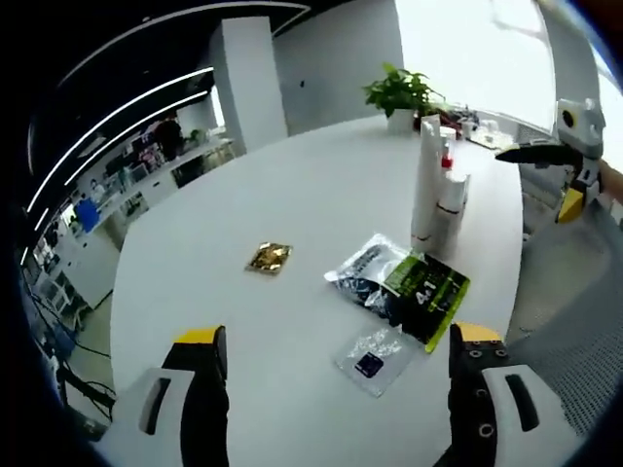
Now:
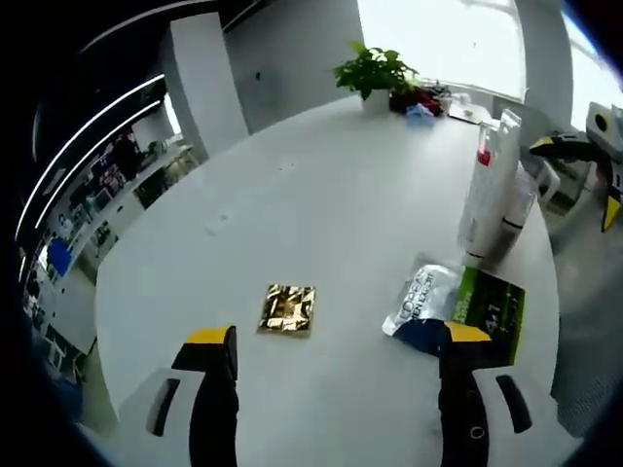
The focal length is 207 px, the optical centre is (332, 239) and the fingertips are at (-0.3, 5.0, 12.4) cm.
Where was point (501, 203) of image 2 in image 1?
[433, 189]
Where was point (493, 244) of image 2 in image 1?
[430, 227]
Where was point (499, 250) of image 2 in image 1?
[441, 236]
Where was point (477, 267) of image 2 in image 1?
[424, 250]
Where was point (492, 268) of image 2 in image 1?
[439, 254]
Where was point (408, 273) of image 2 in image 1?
[361, 246]
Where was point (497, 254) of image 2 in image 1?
[441, 240]
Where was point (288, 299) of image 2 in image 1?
[271, 251]
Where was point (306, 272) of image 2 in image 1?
[290, 237]
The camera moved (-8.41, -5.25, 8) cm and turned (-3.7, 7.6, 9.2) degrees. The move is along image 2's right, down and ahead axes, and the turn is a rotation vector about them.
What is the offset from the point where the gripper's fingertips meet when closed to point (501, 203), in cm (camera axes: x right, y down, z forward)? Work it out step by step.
In image 1: (433, 189)
Lens distortion: too large to triangulate
Depth by eye ≈ 13.5 cm
Right of the camera ≈ 15.0 cm
Down from the camera ≈ -3.2 cm
Offset = (right, down, depth) − fingertips = (15.0, -3.2, 13.5) − (-0.3, 5.0, 12.4) = (15.3, -8.2, 1.1) cm
Between the fingers? no
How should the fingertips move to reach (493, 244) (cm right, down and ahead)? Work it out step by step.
In image 1: (430, 227)
Lens distortion: too large to triangulate
Depth by eye ≈ 17.2 cm
Right of the camera ≈ 17.2 cm
Down from the camera ≈ 0.5 cm
Offset = (right, down, depth) − fingertips = (17.2, 0.5, 17.2) − (-0.3, 5.0, 12.4) = (17.5, -4.5, 4.8) cm
Between the fingers? no
